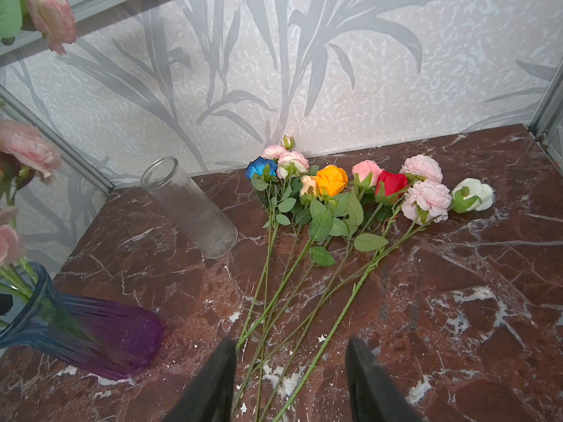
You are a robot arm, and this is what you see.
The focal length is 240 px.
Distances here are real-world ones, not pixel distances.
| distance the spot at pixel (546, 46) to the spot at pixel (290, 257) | 56.3 cm |
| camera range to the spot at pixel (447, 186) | 44.2 cm |
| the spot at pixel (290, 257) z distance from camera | 45.0 cm |
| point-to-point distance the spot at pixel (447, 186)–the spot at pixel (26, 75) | 96.2 cm |
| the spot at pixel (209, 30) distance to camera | 46.0 cm |
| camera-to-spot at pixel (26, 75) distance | 58.1 cm |
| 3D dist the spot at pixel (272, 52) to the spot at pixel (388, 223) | 38.3 cm |
